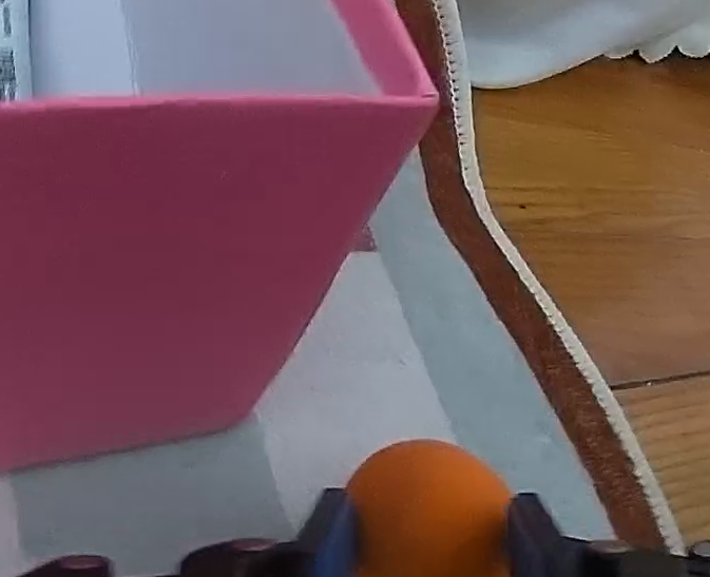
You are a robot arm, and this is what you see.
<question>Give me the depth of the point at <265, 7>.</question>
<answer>Roughly 15.6 cm from the viewpoint.</answer>
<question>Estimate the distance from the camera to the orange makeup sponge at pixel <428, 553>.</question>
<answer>14.5 cm from the camera.</answer>
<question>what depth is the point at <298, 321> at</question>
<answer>15.4 cm, roughly.</answer>
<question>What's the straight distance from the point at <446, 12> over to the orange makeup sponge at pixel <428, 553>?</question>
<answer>About 19.9 cm.</answer>
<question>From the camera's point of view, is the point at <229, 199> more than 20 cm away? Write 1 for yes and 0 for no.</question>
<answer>0</answer>
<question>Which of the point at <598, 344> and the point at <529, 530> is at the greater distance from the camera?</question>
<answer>I think the point at <598, 344>.</answer>
